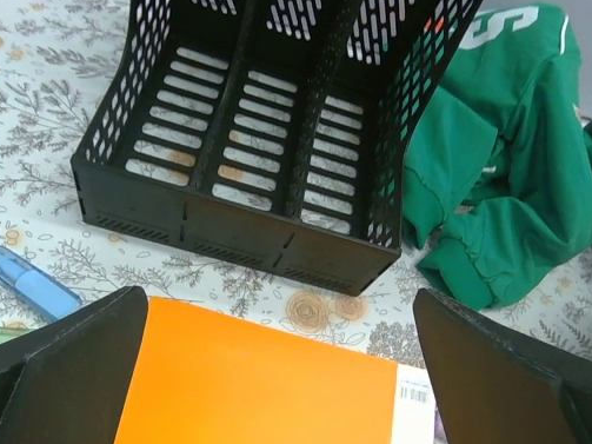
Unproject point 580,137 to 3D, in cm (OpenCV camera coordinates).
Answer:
(27.8, -8.2, 45.7)

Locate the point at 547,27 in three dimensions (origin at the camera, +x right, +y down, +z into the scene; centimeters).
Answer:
(25.3, -19.5, 47.4)

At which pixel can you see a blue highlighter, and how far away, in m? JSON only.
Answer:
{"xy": [28, 285], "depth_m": 0.337}

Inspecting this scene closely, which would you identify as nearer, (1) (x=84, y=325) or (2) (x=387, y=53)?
(1) (x=84, y=325)

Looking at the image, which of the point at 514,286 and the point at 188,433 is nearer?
the point at 188,433

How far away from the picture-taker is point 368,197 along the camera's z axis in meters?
0.464

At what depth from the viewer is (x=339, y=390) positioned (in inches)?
14.49

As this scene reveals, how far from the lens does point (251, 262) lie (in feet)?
1.317

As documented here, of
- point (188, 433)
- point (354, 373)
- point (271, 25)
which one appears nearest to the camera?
point (188, 433)

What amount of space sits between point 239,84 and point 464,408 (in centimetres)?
46.3

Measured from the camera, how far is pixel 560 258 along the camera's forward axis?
18.23 inches

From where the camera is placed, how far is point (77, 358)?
99 mm

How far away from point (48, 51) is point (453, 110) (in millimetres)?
415

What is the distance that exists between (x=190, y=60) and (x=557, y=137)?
38.7 centimetres

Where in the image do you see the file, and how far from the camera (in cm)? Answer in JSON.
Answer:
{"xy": [257, 428], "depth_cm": 33.8}

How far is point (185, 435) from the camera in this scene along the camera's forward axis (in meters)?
0.323

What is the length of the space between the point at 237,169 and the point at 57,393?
379mm

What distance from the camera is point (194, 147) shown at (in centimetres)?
45.8

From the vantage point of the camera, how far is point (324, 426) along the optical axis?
350 millimetres
